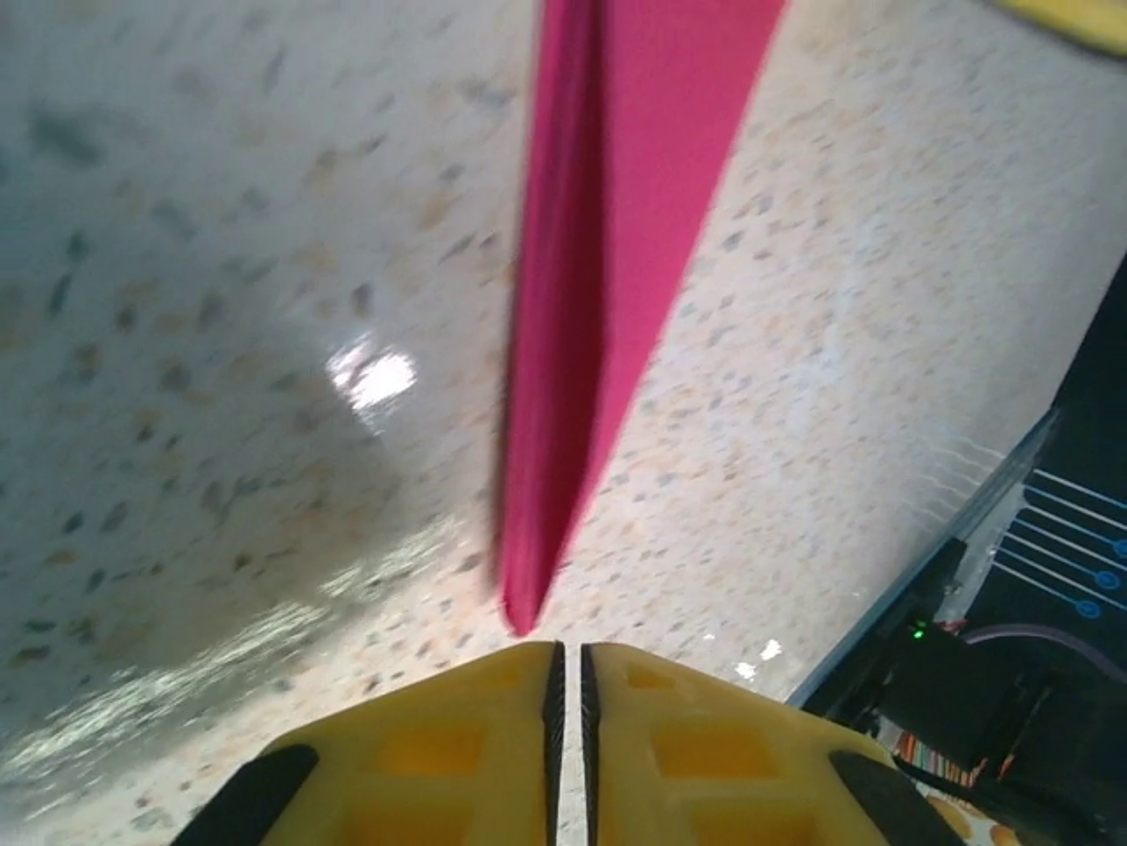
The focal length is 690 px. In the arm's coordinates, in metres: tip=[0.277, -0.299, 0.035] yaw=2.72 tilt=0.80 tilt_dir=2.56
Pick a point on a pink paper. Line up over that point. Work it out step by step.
Pink paper: at (643, 83)
Where the gripper would land: (462, 579)
Offset right in the image ~ 0.034 m
Offset up in the image ~ 0.068 m
Image right, in the arm's axes = (cos(yaw), sin(yaw)) = (cos(2.72), sin(2.72)) = (-0.912, 0.409)
Image up, in the arm's axes = (-sin(yaw), cos(yaw)) = (-0.409, -0.912)
Move = offset right * image right + offset up * image up = 0.034 * (-0.912, 0.409) + 0.068 * (-0.409, -0.912) = (-0.059, -0.048) m
Goal = tip + move = (0.277, -0.299) + (-0.059, -0.048) = (0.218, -0.347) m
Length of the move = sqrt((-0.059)**2 + (-0.048)**2) = 0.076 m
Lined up to begin with (within 0.02 m)? 0.076 >= 0.02, so no
